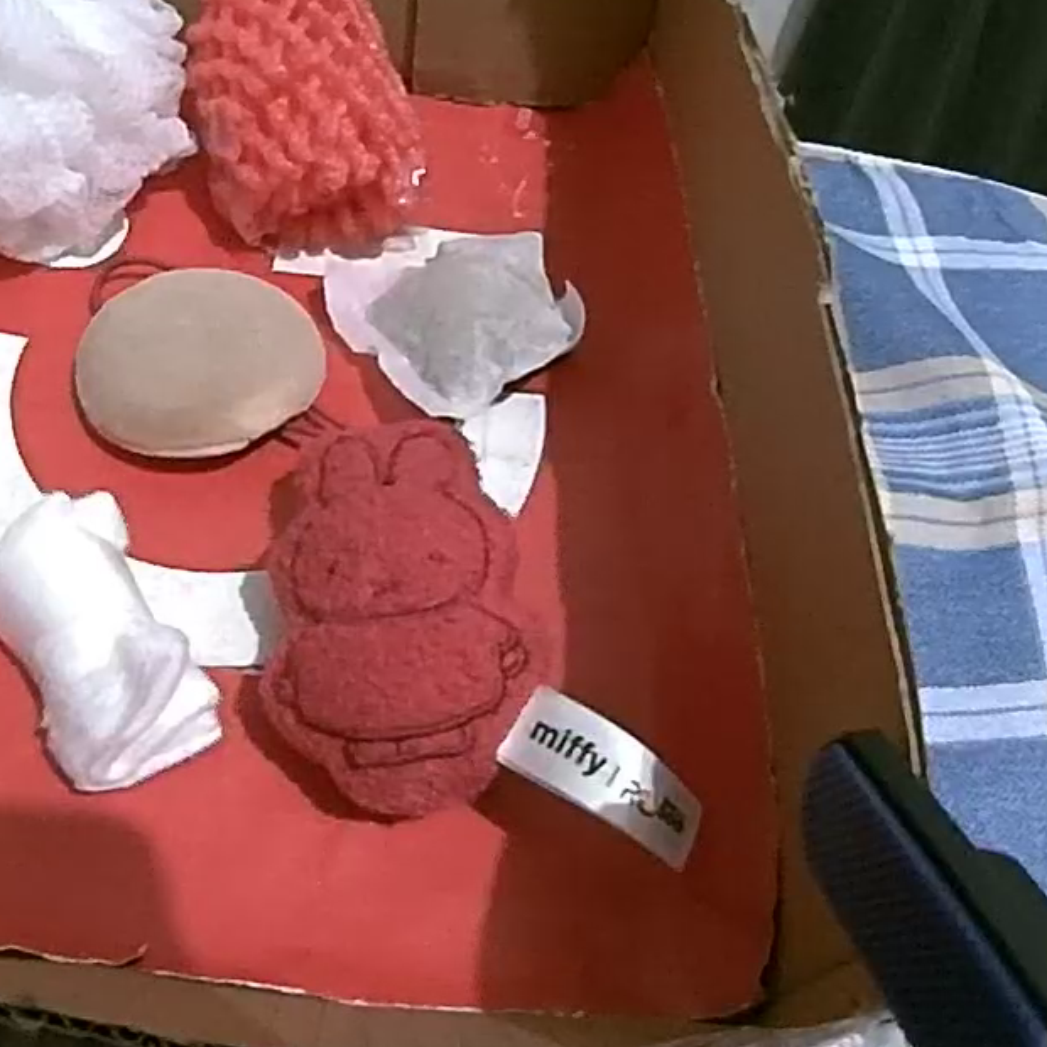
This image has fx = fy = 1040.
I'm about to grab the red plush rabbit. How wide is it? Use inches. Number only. 1.8
